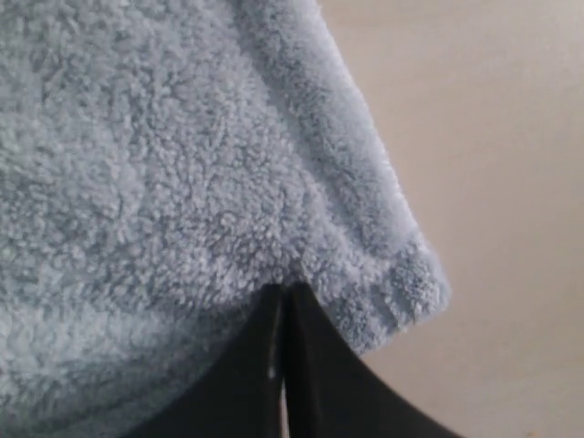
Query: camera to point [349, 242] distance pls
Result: about 12.2 centimetres
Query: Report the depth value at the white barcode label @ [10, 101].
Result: not in frame
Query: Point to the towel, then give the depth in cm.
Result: [138, 164], 10.6 centimetres
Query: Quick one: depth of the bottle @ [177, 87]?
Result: no bottle in view
